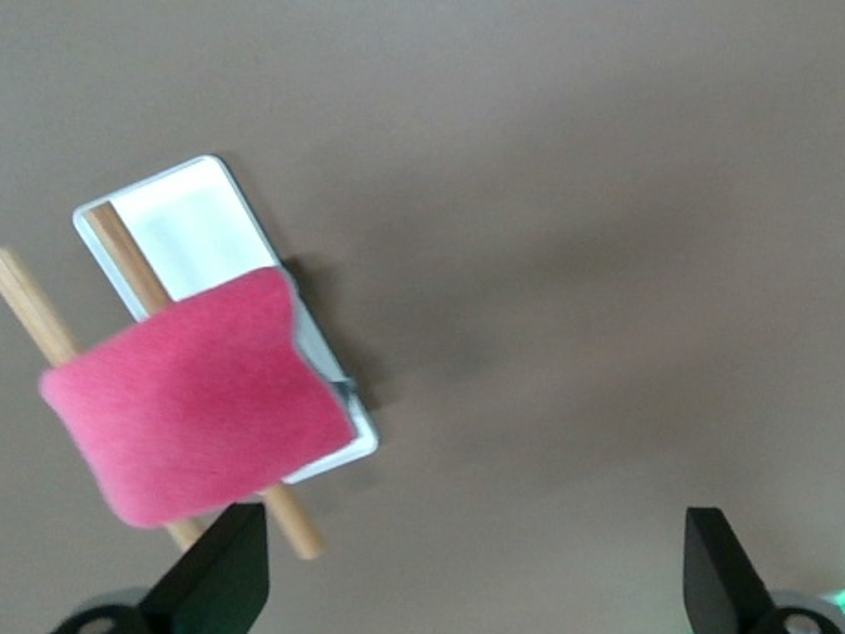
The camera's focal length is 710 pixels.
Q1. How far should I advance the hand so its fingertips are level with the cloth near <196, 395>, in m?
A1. 0.21

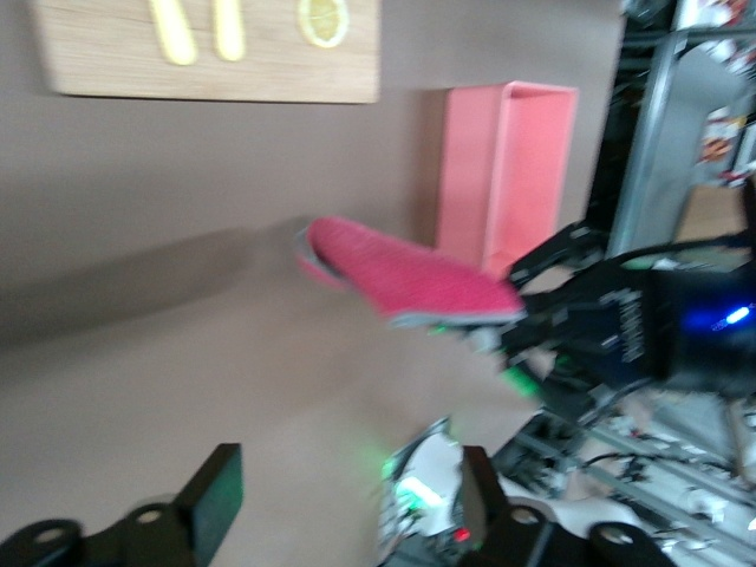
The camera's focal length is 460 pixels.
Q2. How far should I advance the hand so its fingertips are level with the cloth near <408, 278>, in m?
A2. 0.17

